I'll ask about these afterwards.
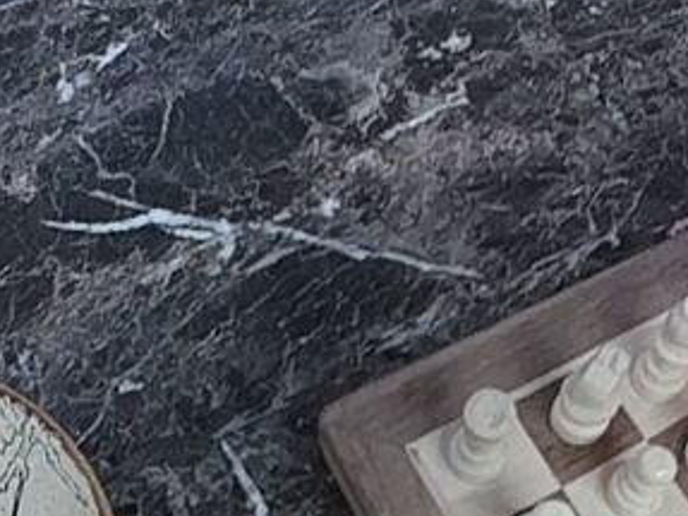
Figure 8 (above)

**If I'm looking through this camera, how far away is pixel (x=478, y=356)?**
Depth: 246 millimetres.

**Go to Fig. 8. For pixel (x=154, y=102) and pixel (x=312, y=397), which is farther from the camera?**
Pixel (x=154, y=102), by depth.

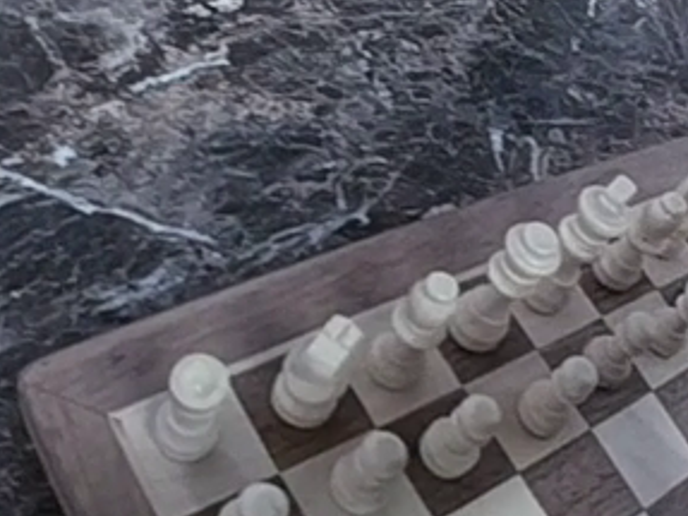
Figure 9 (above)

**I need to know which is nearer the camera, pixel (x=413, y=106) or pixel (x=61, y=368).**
Pixel (x=61, y=368) is closer.

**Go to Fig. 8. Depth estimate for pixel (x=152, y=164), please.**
Roughly 330 millimetres.

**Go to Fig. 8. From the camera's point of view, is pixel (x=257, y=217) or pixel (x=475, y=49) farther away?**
That's pixel (x=475, y=49).

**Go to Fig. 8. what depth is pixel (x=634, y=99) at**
341 millimetres, roughly.

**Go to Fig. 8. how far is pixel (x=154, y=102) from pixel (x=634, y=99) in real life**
About 208 millimetres.

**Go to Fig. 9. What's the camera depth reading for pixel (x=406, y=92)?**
Roughly 337 millimetres from the viewpoint.

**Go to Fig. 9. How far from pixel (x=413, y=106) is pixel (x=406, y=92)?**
Estimated: 9 millimetres.

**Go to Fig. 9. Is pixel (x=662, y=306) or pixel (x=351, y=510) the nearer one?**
Pixel (x=351, y=510) is closer to the camera.

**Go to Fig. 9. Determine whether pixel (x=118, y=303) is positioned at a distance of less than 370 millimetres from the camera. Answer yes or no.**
Yes

